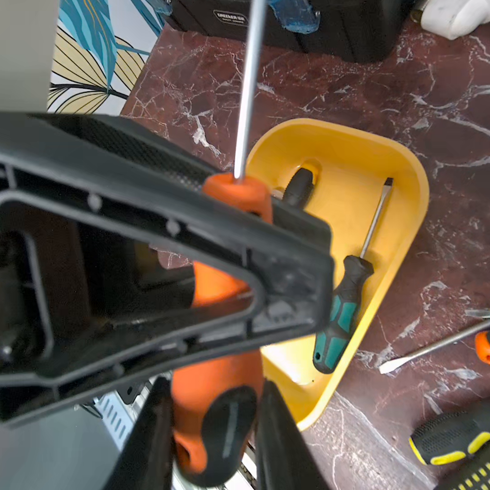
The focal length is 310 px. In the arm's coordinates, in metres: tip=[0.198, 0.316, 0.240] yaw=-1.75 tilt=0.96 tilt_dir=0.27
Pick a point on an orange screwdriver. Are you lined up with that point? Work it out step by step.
Orange screwdriver: at (217, 387)
Going straight down, the gripper lands at: (222, 395)
Gap right in the image ≈ 0.012 m
Gap up in the image ≈ 0.004 m
Image right, in the arm's axes = (cos(yaw), sin(yaw)) = (cos(-1.75), sin(-1.75)) = (-0.178, -0.984)
Image up, in the arm's axes = (-sin(yaw), cos(yaw)) = (0.984, -0.178)
Move = gap right × image right + gap up × image up = 0.012 × (-0.178, -0.984) + 0.004 × (0.984, -0.178) = (0.002, -0.013) m
New position = tip + move = (0.198, 0.316) + (0.002, -0.013) = (0.200, 0.303) m
Distance to move = √(0.002² + (-0.013)²) = 0.013 m
Lined up (within 0.02 m)? 0.013 < 0.02, so yes
